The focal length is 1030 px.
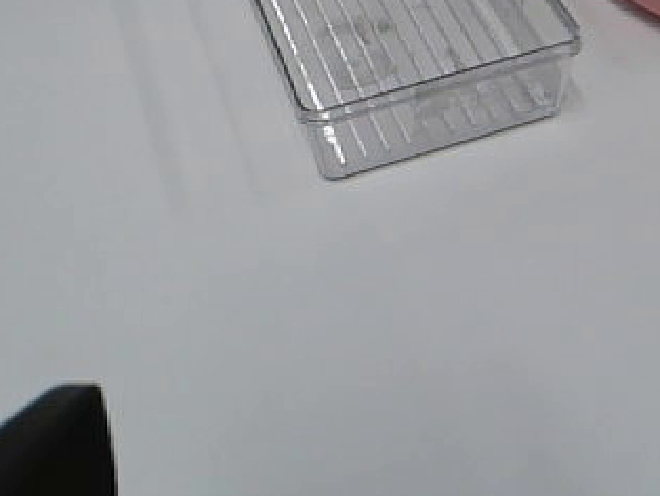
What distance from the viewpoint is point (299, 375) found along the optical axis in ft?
1.366

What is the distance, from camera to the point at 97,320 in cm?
44.2

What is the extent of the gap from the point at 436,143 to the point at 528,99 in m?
0.048

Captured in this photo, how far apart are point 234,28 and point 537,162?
182 millimetres

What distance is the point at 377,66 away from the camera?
521 millimetres

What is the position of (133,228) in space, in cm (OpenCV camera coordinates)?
(-8.7, -0.9, 47.1)

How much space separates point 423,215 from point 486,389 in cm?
9.1

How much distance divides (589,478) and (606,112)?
188mm

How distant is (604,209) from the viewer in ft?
1.482

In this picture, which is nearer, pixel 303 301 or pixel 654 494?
pixel 654 494

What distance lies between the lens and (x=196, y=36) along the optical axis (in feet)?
1.794

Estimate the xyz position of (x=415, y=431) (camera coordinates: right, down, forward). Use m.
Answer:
(0.032, 0.069, 0.396)

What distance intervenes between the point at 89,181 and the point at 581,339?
235 millimetres

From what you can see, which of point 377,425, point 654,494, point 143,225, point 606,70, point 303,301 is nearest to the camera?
point 654,494

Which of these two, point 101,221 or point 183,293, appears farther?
point 101,221

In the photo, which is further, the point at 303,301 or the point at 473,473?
the point at 303,301

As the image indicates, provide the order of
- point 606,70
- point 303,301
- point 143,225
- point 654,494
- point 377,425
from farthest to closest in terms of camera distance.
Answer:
point 606,70, point 143,225, point 303,301, point 377,425, point 654,494

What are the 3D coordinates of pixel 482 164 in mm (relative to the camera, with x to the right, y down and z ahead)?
(70, -38, 474)

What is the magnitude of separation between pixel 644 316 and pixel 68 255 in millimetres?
247

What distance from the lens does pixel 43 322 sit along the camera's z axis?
1.461ft

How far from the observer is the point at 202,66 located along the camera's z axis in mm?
533

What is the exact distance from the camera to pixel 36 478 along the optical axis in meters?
0.102

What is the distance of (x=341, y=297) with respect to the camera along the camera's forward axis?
43.7 cm
